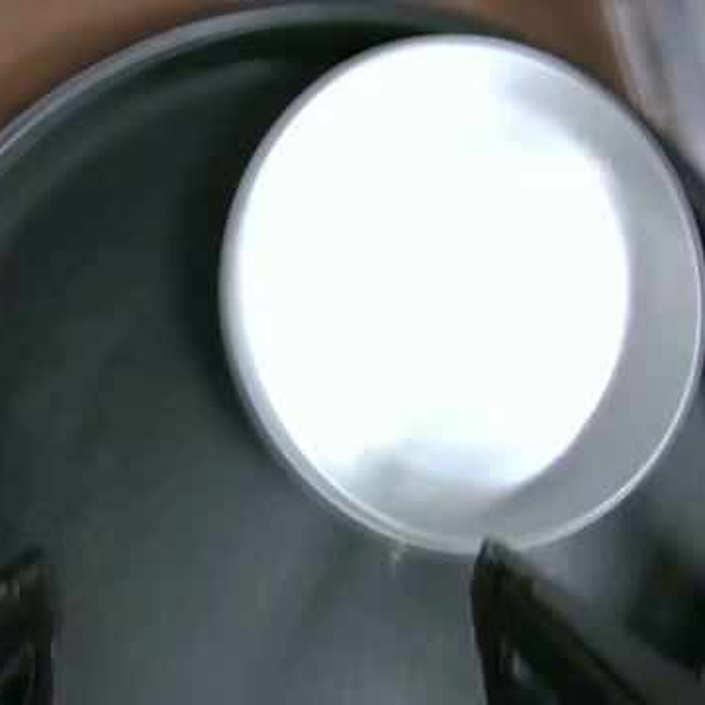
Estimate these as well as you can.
the plate at (467, 294) depth (from camera): 25.5 cm
the plate at (467, 294) side relative to gripper (left/right): right
